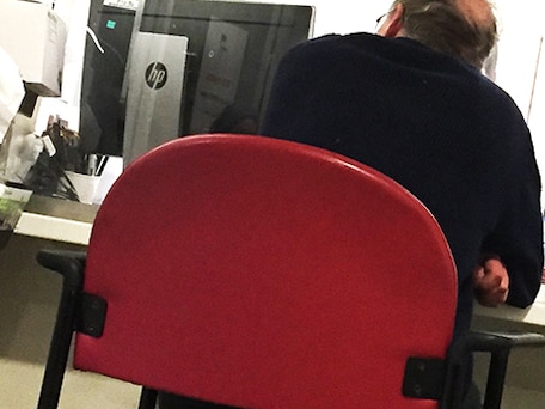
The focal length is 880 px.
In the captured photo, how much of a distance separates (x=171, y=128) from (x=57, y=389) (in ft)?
3.31

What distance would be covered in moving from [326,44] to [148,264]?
466 mm

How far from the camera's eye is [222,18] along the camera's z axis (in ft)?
6.59

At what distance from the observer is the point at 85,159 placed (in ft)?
6.65

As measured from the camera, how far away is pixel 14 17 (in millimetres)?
1774

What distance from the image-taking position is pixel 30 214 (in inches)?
66.9

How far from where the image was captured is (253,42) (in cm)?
198

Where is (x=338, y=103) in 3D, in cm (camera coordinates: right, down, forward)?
(9, -14, 123)

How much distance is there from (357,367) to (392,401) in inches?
2.1

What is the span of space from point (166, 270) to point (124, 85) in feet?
3.71

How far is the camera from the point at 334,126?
1.22 m

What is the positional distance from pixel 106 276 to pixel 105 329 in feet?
0.20

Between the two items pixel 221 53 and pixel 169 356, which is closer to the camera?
pixel 169 356

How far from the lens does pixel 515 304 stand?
4.82 feet

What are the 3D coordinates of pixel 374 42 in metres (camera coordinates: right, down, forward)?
(0.15, -0.24, 1.28)

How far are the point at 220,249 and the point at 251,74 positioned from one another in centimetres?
108

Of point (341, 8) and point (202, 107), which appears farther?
point (341, 8)

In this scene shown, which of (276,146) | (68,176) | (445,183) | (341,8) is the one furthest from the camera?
(341,8)

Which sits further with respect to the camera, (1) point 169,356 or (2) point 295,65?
(2) point 295,65

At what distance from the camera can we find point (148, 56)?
2052 millimetres

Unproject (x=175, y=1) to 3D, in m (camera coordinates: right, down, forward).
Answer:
(-0.22, -0.47, 2.08)

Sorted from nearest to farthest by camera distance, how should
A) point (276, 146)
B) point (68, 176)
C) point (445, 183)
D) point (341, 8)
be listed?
1. point (276, 146)
2. point (445, 183)
3. point (68, 176)
4. point (341, 8)

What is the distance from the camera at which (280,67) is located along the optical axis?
1379 mm
